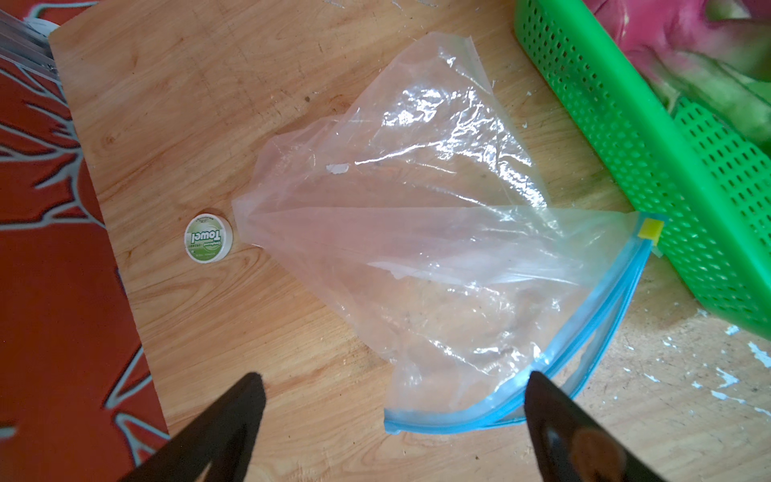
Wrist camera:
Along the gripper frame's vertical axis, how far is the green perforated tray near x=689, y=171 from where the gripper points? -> 0.047 m up
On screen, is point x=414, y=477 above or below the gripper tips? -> below
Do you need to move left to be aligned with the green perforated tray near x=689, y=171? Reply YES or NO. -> NO
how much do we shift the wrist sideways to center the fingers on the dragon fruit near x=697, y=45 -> 0.228 m right
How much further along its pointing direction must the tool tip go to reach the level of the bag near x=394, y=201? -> 0.176 m
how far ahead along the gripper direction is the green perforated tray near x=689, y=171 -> 0.094 m
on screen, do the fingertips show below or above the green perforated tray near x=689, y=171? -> below
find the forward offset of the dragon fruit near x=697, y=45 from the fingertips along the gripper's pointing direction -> 0.174 m
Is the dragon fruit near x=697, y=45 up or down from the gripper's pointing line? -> up
